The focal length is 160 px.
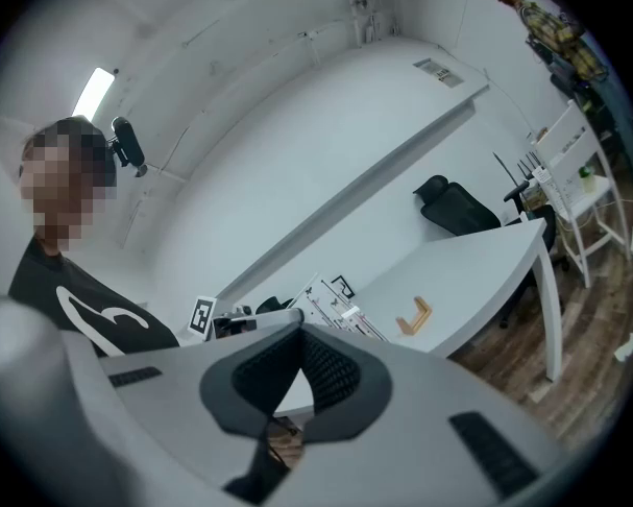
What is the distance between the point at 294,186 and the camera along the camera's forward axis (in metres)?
1.213

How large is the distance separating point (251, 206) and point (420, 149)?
1.578m

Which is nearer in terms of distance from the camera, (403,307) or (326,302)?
(326,302)

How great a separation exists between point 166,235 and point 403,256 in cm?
280.7

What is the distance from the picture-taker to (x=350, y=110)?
1.085m

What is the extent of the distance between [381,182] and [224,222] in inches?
57.87

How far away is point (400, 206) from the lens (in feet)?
3.778

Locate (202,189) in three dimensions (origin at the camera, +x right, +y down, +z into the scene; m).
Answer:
(-1.287, -0.726, 1.465)

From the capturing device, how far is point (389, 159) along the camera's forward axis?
1.128 m

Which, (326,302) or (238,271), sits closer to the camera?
(326,302)

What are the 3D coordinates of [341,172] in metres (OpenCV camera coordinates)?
(0.197, -0.620, 1.126)

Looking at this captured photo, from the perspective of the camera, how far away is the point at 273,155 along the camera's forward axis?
125.4cm

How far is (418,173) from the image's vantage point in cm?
110.2

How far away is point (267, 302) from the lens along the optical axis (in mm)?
1255

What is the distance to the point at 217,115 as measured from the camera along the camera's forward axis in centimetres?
113.4

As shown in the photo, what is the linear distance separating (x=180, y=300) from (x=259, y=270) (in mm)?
1266

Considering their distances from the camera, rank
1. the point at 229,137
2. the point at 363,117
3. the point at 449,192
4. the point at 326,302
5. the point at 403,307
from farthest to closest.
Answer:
the point at 229,137 > the point at 363,117 > the point at 449,192 > the point at 403,307 > the point at 326,302

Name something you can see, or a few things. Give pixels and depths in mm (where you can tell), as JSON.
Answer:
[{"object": "card", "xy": [337, 304], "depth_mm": 192}, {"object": "holder", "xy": [415, 316]}]
